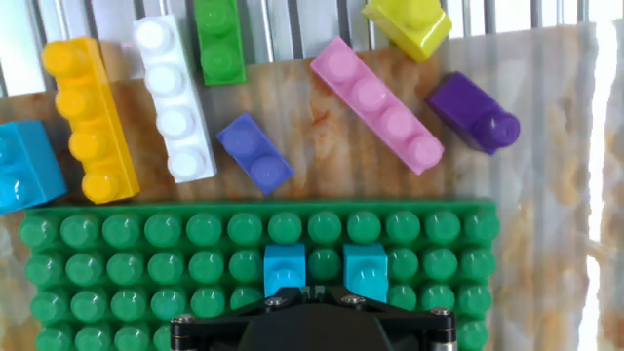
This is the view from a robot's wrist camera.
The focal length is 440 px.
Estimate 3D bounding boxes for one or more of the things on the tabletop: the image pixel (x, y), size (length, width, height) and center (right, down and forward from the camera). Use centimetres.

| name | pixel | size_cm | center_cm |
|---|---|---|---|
| yellow lego brick | [84, 97] | [12.3, 3.3, 3.9] | [-16.8, -4.1, 34.7] |
| pink lego brick | [336, 64] | [12.2, 3.2, 4.1] | [5.2, -5.5, 35.5] |
| white lego brick | [179, 115] | [12.3, 3.2, 4.0] | [-10.4, -5.8, 34.7] |
| dark purple lego brick | [243, 138] | [6.1, 3.1, 4.0] | [-4.5, -1.8, 35.7] |
| dark purple lego brick | [467, 109] | [6.1, 3.6, 5.8] | [12.5, -5.0, 35.2] |

